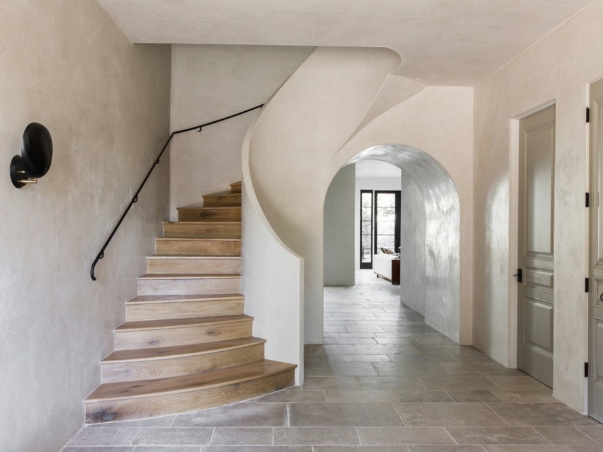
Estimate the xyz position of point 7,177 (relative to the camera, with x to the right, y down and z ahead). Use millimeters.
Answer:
(-1391, -231, 2111)

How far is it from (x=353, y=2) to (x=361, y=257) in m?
12.5

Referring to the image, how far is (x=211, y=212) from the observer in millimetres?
5323

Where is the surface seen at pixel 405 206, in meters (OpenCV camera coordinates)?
(1.79, -0.34, 7.83)

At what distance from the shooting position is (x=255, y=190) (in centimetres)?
513

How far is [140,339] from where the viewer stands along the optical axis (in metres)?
3.50

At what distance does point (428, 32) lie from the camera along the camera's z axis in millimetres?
3597

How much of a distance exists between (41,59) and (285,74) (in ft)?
13.6

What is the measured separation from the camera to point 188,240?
4.65m

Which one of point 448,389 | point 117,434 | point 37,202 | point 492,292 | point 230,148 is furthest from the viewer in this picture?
point 230,148

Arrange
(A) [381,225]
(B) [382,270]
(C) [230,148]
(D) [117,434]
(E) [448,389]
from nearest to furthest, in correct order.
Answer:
(D) [117,434]
(E) [448,389]
(C) [230,148]
(B) [382,270]
(A) [381,225]

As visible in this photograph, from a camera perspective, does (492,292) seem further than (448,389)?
Yes

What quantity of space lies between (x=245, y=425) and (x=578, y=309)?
2509mm

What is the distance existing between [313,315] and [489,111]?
9.49 feet

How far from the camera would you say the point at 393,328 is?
6.00m

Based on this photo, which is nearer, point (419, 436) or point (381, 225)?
point (419, 436)

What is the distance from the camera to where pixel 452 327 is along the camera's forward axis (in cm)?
533

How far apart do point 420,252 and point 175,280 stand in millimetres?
4147

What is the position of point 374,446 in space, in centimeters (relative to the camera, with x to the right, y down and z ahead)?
(44, 134, 274)

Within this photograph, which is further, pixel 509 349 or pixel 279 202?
pixel 279 202

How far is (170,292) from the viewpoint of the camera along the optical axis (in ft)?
13.4

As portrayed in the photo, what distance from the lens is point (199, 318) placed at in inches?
151

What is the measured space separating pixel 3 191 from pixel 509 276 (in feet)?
13.3
